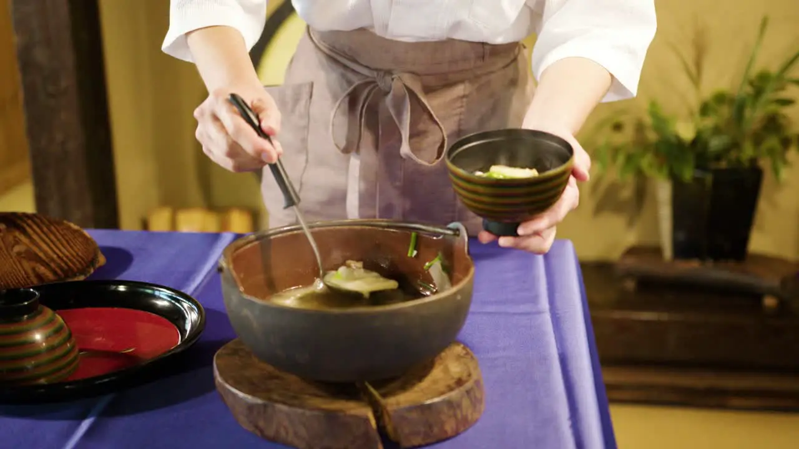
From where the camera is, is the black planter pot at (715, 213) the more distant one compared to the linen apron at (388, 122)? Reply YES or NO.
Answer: YES
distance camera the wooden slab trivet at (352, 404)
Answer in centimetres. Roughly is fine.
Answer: Estimated at 105 centimetres.
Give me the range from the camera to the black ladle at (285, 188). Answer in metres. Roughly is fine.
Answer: 1.22 metres.
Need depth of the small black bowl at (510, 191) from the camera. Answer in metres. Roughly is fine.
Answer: About 1.18 metres from the camera.
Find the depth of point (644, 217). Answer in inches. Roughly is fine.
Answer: Estimated at 107 inches.
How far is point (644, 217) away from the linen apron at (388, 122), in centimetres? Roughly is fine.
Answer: approx 128 centimetres
